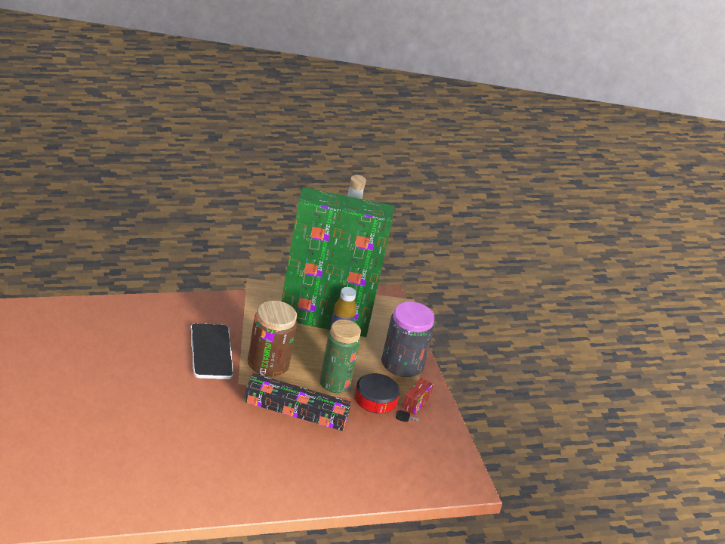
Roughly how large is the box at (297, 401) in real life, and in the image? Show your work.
Actual size ≈ 20.0 cm
Edges: (246, 387), (348, 416)
Size in pixels = sqrt((348 - 246)^2 + (416 - 387)^2) = 106 px
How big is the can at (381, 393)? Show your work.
Actual size ≈ 8.4 cm
Edges: (355, 387), (398, 398)
Size in pixels = sqrt((398 - 355)^2 + (398 - 387)^2) = 44 px
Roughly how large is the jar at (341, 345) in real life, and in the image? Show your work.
Actual size ≈ 14.9 cm
Edges: (333, 392), (347, 320)
Size in pixels = sqrt((347 - 333)^2 + (392 - 320)^2) = 73 px
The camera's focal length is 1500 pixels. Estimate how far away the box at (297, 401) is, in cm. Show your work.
Depth = focal length * actual size / size in pixels = 1500 * 20.0 / 106 = 283.0 cm
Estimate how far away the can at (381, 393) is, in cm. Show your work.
Depth = focal length * actual size / size in pixels = 1500 * 8.4 / 44 = 286.4 cm
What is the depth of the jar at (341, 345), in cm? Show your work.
Depth = focal length * actual size / size in pixels = 1500 * 14.9 / 73 = 306.2 cm
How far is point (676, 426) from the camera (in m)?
3.98
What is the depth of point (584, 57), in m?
5.27
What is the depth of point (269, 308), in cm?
287.3
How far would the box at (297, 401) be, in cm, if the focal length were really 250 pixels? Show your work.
Depth = focal length * actual size / size in pixels = 250 * 20.0 / 106 = 47.2 cm
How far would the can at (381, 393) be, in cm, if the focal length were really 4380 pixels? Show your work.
Depth = focal length * actual size / size in pixels = 4380 * 8.4 / 44 = 836.2 cm
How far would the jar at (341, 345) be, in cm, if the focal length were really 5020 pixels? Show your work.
Depth = focal length * actual size / size in pixels = 5020 * 14.9 / 73 = 1024.6 cm
